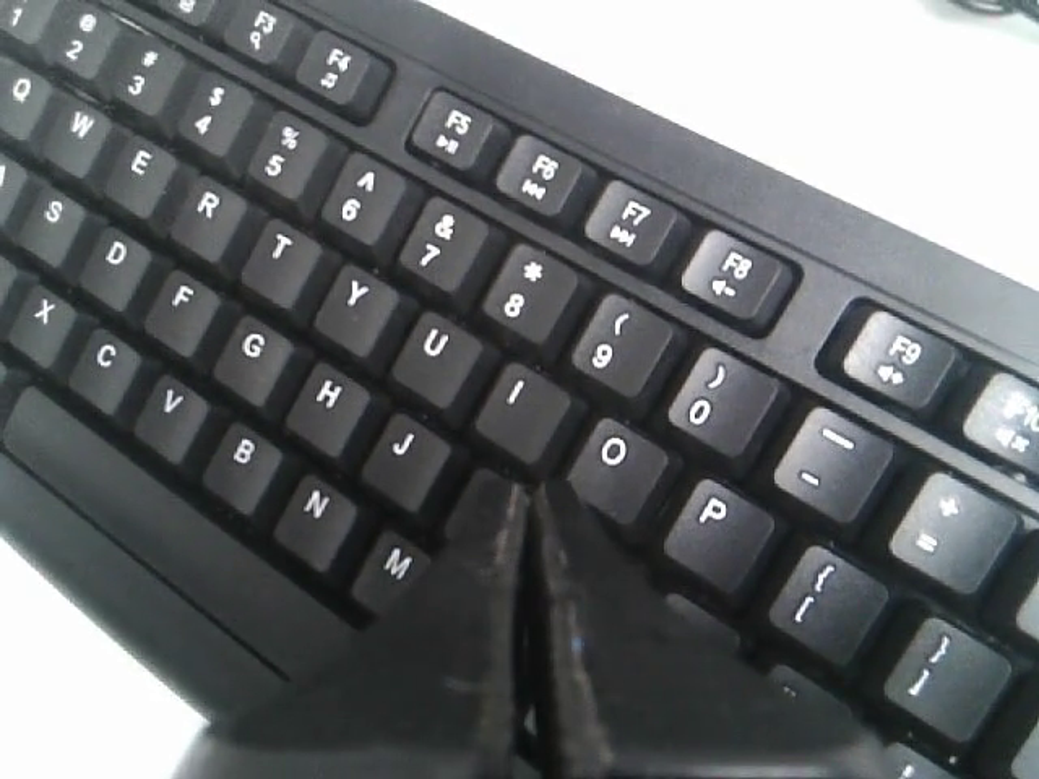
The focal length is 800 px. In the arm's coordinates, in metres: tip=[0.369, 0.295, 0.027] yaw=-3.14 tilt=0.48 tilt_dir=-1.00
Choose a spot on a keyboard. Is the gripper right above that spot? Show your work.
Keyboard: pixel (336, 275)
Going straight down, the gripper lands at: (555, 555)
Gap right in the image ~ -0.045 m
Gap up in the image ~ 0.050 m
Image right, in the arm's axes = (cos(yaw), sin(yaw)) = (cos(-3.14), sin(-3.14)) = (-1.000, -0.002)
Image up, in the arm's axes = (-sin(yaw), cos(yaw)) = (0.002, -1.000)
Move = gap right * image right + gap up * image up = -0.045 * (-1.000, -0.002) + 0.050 * (0.002, -1.000) = (0.045, -0.050) m
New position = tip + move = (0.369, 0.295) + (0.045, -0.050) = (0.414, 0.245) m
Distance to move = sqrt(0.045**2 + (-0.050)**2) = 0.067 m
Lined up (within 0.02 m)? 0.067 >= 0.02, so no
